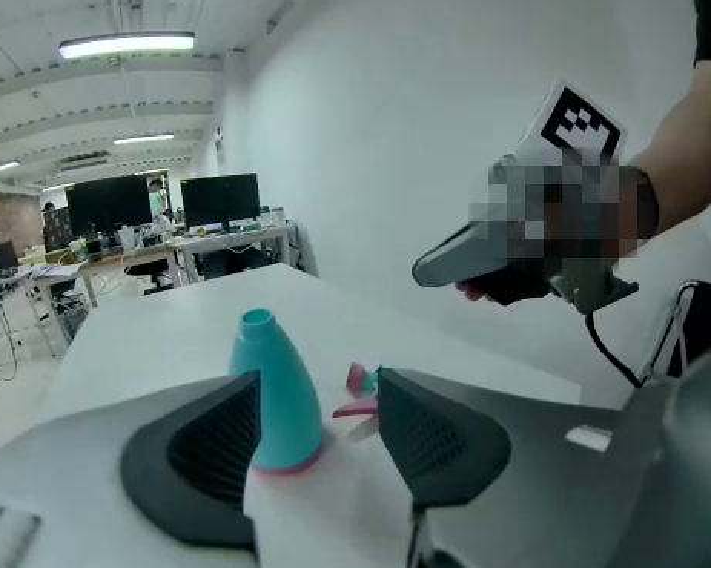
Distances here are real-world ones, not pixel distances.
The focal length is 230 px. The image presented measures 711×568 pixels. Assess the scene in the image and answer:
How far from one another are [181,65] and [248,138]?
50.27 inches

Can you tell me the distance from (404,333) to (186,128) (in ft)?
19.14

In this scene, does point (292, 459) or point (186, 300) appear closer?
point (292, 459)

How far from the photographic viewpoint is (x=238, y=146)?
2.15 m

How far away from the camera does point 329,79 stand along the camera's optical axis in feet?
3.74

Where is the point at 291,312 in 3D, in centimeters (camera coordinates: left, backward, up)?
(12.8, -45.0, -5.8)

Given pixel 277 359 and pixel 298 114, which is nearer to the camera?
pixel 277 359

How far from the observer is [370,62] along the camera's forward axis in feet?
3.02

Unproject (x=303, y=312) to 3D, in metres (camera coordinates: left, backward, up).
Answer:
(0.102, -0.450, -0.057)

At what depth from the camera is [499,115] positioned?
2.237 feet

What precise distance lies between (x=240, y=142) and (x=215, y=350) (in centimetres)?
272.1

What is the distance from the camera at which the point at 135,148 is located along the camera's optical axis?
318.0 cm

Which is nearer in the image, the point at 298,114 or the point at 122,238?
the point at 122,238

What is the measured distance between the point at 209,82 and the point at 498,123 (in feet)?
12.55

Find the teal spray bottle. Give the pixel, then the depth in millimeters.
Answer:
(277, 395), 151 millimeters

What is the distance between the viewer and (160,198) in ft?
6.12

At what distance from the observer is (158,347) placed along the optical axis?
30.8 centimetres

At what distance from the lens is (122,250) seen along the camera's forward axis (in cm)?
104.6
